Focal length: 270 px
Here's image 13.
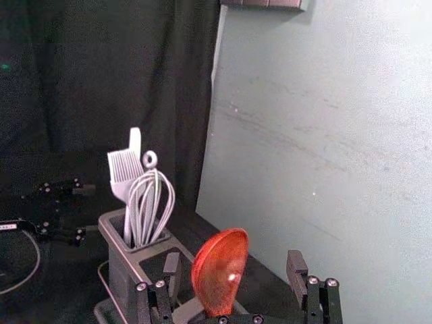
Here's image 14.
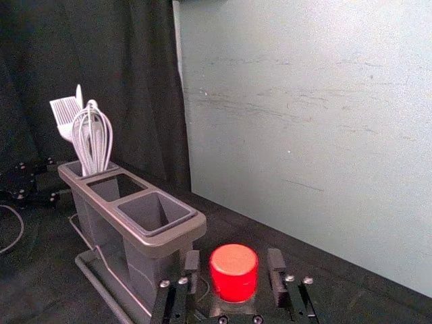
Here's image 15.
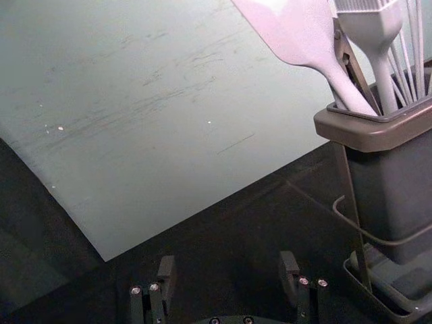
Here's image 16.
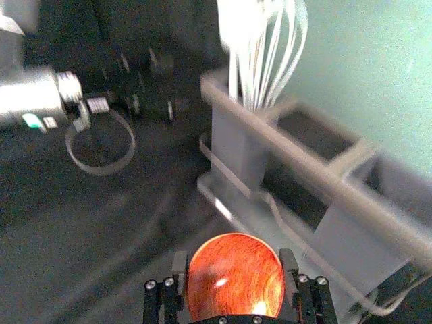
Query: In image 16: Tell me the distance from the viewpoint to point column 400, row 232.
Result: ~152 mm
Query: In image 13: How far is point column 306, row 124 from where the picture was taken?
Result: ~699 mm
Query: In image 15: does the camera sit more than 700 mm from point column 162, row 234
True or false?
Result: false
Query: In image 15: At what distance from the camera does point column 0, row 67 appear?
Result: ~524 mm
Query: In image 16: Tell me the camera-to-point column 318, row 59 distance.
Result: ~755 mm
